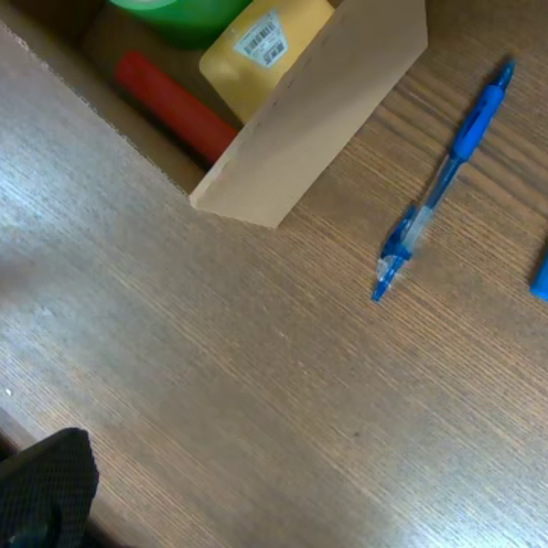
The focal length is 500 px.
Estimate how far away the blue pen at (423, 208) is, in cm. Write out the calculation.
Real span ≈ 14.3 cm
Opposite edges: (373, 293), (511, 61)
Span in pixels = sqrt((511 - 373)^2 + (293 - 61)^2) = 270 px
Depth = focal length * real span / span in pixels = 500 * 14.3 / 270 = 26.5 cm
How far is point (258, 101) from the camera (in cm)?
27.9
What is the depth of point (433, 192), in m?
0.268
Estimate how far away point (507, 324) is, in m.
0.264
